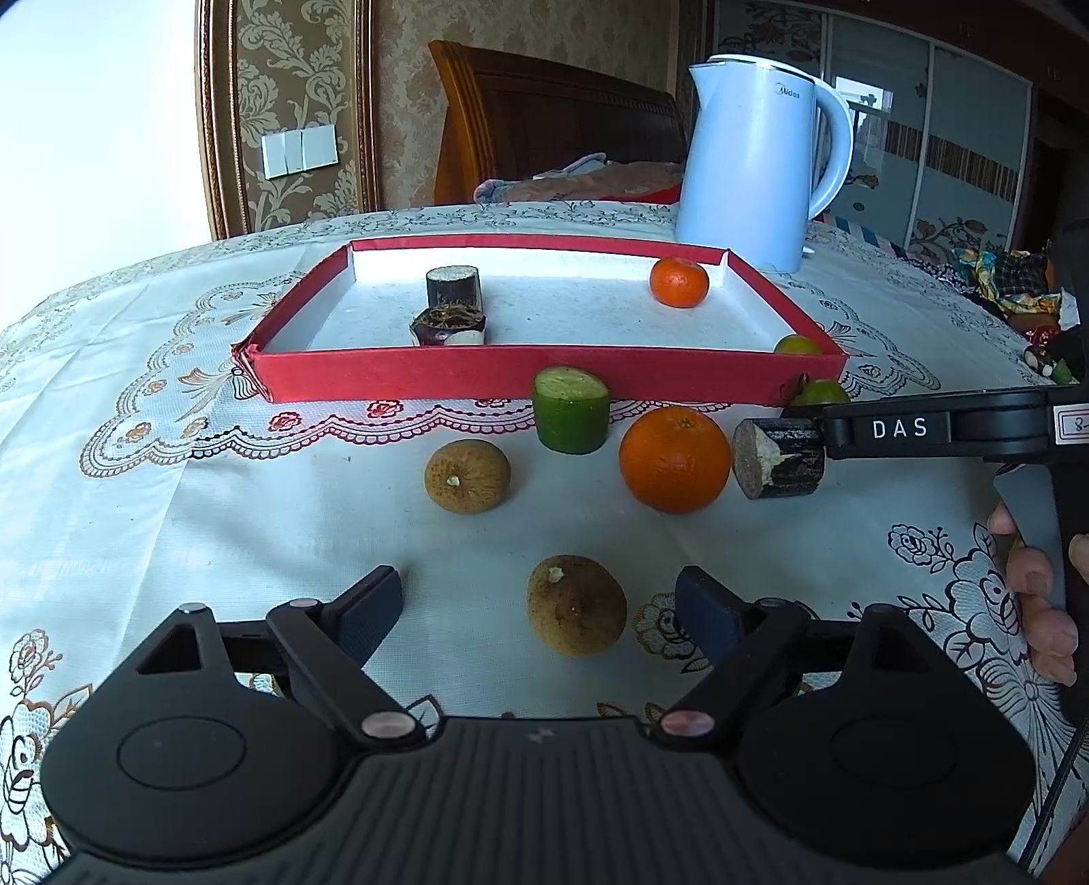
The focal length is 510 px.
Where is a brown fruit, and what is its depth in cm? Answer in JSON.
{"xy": [576, 604], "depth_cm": 13.5}
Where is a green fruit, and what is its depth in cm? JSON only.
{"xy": [798, 346], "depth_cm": 25.8}
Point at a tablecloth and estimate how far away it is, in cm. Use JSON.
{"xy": [171, 518], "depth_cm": 17.5}
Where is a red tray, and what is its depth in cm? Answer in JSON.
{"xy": [477, 373], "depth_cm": 23.6}
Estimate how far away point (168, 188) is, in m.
0.635
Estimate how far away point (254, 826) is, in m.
0.037
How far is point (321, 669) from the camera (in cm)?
7.1
